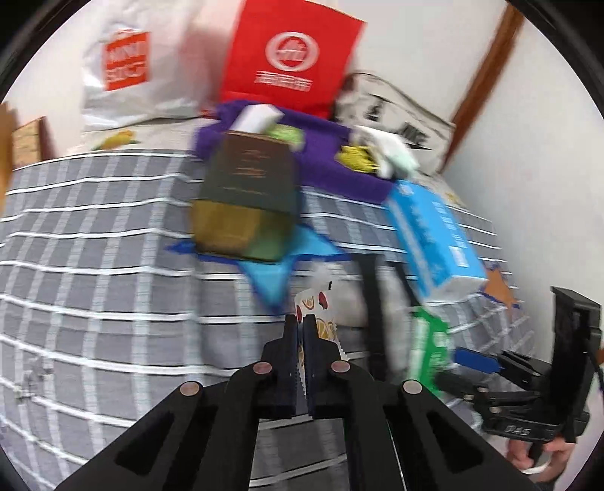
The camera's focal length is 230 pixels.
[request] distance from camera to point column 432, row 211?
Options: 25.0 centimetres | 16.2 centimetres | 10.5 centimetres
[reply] 25.0 centimetres
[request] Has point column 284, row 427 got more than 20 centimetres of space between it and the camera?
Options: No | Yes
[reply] No
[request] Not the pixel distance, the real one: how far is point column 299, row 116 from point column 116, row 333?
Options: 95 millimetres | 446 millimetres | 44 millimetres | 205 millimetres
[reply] 446 millimetres
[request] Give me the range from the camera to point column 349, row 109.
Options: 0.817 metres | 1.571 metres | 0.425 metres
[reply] 0.425 metres
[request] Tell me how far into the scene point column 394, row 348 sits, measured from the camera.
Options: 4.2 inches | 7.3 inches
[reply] 7.3 inches
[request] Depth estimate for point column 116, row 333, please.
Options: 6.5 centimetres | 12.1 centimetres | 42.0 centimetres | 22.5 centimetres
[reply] 12.1 centimetres
